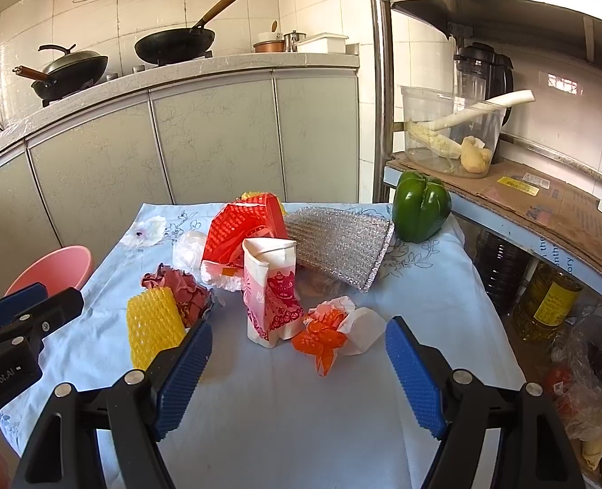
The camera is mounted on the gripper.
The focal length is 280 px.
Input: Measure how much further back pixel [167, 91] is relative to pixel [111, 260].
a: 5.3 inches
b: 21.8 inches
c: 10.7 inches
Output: c
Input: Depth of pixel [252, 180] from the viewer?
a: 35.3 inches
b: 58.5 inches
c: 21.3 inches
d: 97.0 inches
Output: a
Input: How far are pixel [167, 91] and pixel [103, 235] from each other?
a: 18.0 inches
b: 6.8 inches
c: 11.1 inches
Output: a
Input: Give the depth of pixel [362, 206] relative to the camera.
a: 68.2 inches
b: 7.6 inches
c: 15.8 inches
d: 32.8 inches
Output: c
